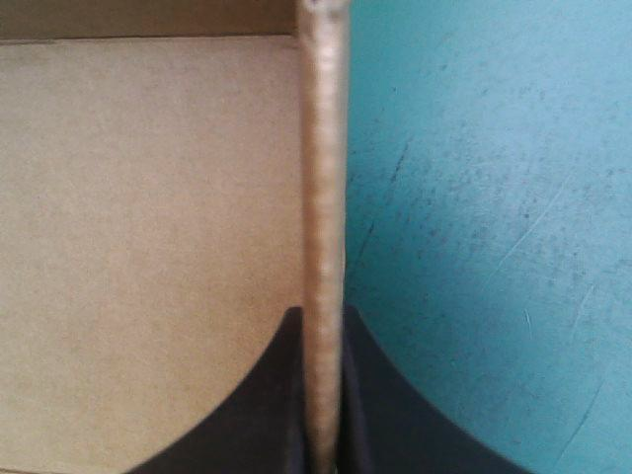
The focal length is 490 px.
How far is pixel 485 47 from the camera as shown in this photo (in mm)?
302

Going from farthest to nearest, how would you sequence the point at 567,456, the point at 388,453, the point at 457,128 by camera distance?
the point at 457,128
the point at 567,456
the point at 388,453

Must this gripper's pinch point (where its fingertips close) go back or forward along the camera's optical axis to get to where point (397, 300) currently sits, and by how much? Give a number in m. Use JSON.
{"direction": "forward", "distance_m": 0.172}

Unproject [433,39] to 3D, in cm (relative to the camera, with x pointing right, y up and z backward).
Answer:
(7.5, 11.2, -31.4)

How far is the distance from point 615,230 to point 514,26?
0.440ft

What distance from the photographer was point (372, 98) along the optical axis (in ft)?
1.052

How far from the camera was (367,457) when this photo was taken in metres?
0.062

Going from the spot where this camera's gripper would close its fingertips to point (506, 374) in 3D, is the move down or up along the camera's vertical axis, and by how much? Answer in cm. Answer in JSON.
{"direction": "down", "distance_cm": 5.6}

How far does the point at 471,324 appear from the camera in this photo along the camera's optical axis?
278mm

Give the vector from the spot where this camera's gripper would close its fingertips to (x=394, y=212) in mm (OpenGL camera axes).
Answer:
(48, 33, -181)

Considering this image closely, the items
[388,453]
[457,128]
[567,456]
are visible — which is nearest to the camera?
[388,453]

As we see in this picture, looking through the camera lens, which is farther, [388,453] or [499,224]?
[499,224]

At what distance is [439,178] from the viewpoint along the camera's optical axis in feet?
0.976

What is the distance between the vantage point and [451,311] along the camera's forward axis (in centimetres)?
28.3

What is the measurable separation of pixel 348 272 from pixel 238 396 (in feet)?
0.754

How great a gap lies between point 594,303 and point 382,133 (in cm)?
15.4

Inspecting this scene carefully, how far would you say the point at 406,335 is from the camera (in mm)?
289

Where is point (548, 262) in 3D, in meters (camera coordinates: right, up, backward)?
(0.128, -0.026, -0.270)

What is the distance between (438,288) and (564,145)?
0.352 feet

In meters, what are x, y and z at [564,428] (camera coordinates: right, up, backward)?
(0.129, -0.111, -0.255)

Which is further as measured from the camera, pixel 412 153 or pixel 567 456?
pixel 412 153

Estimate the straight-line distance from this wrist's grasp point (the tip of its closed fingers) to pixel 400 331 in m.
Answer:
0.180

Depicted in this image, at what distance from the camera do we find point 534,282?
0.889ft

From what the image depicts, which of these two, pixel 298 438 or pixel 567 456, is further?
pixel 567 456

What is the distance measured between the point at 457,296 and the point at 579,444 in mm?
93

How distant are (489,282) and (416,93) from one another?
126 mm

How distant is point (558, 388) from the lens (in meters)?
0.259
